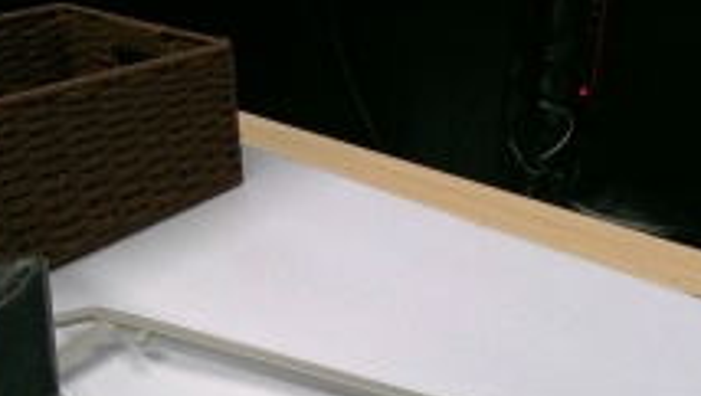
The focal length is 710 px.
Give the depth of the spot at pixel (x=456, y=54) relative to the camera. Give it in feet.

5.2 ft

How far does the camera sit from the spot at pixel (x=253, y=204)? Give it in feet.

1.9 ft

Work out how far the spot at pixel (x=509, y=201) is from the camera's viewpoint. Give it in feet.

2.0 ft

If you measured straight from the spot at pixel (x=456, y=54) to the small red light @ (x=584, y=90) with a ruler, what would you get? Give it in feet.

1.3 ft

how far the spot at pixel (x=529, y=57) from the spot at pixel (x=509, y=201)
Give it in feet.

4.0 ft

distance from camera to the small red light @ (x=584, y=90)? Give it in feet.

5.8 ft

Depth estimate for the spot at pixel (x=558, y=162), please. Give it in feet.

6.0 ft

